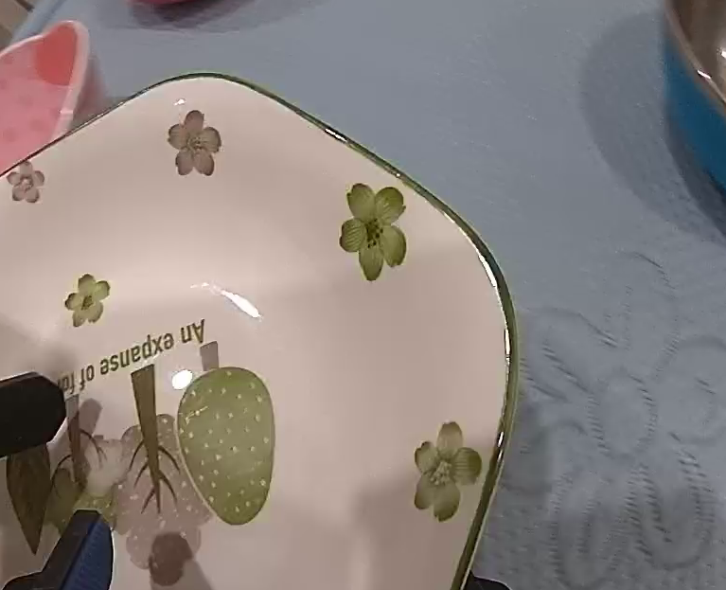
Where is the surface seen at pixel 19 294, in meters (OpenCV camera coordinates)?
(-0.099, -0.002, 0.149)

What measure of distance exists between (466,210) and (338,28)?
112 mm

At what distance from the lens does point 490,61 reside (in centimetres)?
22.4

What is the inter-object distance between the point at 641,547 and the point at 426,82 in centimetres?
18.7

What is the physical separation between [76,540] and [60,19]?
0.368 m

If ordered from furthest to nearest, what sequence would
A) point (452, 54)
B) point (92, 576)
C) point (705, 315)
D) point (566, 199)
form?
1. point (452, 54)
2. point (566, 199)
3. point (705, 315)
4. point (92, 576)

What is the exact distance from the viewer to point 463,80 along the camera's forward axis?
8.82 inches

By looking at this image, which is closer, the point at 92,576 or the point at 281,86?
the point at 92,576

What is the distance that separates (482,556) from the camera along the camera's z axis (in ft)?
0.543

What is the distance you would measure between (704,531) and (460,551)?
12.0 centimetres

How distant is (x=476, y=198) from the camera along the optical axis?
0.206m

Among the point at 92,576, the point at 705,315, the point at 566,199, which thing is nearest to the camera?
the point at 92,576

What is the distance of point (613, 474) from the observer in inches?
6.43

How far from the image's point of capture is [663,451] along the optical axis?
0.163m

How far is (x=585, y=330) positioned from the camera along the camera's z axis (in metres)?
0.182

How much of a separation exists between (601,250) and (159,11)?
10.36 inches

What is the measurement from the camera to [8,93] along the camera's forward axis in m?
0.251

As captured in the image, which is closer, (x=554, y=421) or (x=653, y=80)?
(x=554, y=421)

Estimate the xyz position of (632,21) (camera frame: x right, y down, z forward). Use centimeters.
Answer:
(12.3, -12.0, 21.5)

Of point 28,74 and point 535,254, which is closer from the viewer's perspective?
point 535,254

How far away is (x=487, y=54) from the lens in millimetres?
226

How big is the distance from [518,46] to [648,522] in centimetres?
18.4

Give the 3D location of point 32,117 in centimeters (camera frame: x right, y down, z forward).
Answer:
(-17.0, -10.1, 26.5)
